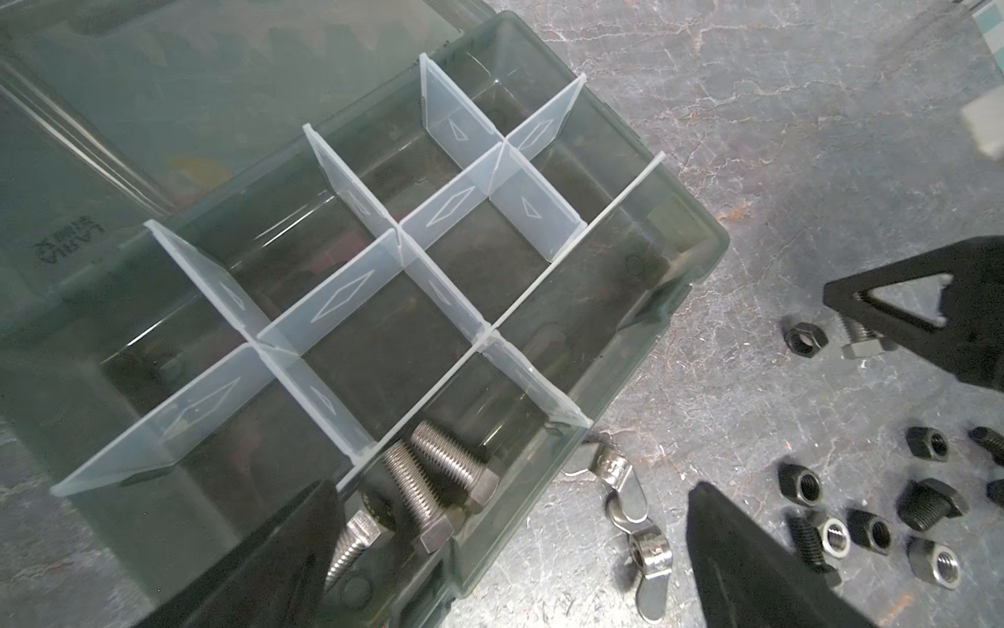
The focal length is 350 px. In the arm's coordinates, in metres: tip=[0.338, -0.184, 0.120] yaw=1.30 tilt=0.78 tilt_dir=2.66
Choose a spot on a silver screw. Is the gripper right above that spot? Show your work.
Silver screw: pixel (437, 526)
Where the gripper would land: (468, 464)
Gap right in the image ≈ -0.014 m
Gap up in the image ≈ -0.025 m
Image right, in the arm's axes = (cos(yaw), sin(yaw)) = (cos(1.30), sin(1.30)) = (0.267, 0.964)
Image up, in the arm's axes = (-sin(yaw), cos(yaw)) = (-0.964, 0.267)
Move = gap right · image right + gap up · image up = -0.014 · (0.267, 0.964) + (-0.025) · (-0.964, 0.267) = (0.020, -0.020) m
New position = tip + move = (0.338, -0.184) + (0.020, -0.020) = (0.358, -0.204) m
Length of the move = √(0.020² + (-0.020)²) = 0.028 m
Lined up (within 0.02 m)? 0.028 ≥ 0.02, so no
